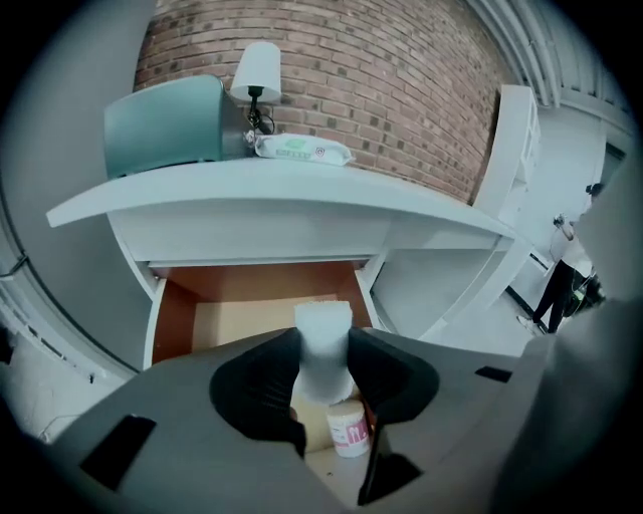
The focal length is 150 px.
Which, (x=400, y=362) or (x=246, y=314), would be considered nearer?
(x=400, y=362)

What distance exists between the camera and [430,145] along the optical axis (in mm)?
673

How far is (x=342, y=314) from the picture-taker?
9.0 centimetres

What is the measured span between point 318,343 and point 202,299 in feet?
0.875

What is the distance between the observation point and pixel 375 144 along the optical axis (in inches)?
24.30

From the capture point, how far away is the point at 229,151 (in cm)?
13.6

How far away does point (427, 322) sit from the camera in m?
0.398

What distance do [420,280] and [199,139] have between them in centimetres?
56.0

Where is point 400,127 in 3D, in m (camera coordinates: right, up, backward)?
(0.399, 0.653, -0.587)

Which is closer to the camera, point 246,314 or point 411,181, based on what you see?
point 246,314

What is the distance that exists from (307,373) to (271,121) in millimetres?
739

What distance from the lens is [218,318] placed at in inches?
9.33

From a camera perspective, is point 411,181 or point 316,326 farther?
point 411,181

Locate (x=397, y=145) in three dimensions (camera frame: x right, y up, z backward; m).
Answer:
(0.392, 0.579, -0.642)

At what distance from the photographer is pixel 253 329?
244 mm

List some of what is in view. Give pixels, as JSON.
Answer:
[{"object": "drawer", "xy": [173, 320]}, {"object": "jar", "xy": [349, 432]}]

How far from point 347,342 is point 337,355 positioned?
12 millimetres

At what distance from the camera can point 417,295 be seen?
1.409 feet
